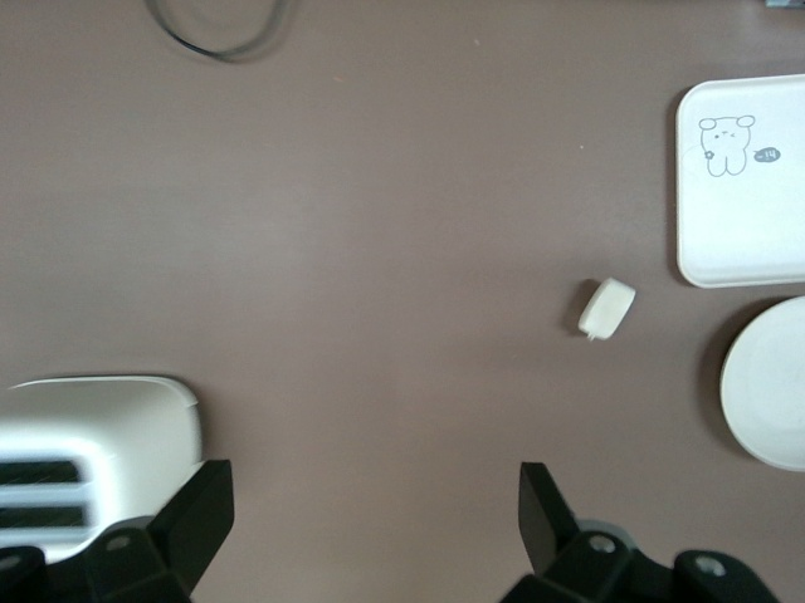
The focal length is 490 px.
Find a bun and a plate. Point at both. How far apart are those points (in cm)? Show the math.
Bun: at (608, 308), depth ≈ 52.5 cm
Plate: at (770, 402), depth ≈ 56.3 cm
Gap in the image plane ≈ 23.4 cm
Depth gap = 56.3 − 52.5 = 3.8 cm
Total distance = √(gap in the image plane² + depth gap²) = √(23.4² + 3.8²) = 23.7 cm
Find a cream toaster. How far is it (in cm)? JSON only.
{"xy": [88, 440], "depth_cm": 41.2}
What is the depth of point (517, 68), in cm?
52.4
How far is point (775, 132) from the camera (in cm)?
52.7
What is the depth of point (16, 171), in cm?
54.2
